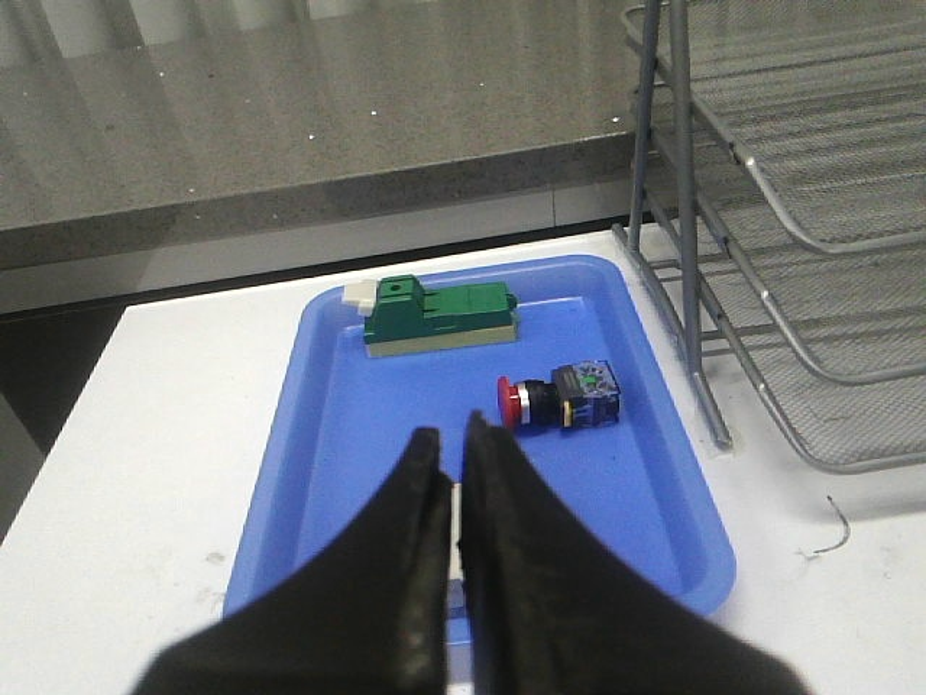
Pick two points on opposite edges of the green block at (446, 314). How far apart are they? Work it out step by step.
Actual size ≈ 10.8 cm
Edges: (372, 314), (514, 314)
Size in pixels = 514 − 372 = 142 px
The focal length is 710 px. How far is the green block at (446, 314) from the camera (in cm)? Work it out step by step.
Depth = focal length × actual size / size in pixels = 710 × 10.8 / 142 = 54.0 cm
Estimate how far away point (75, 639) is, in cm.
39.8
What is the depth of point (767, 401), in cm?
38.3
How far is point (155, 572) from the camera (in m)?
0.426
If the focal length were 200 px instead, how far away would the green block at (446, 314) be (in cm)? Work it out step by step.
Depth = focal length × actual size / size in pixels = 200 × 10.8 / 142 = 15.2 cm
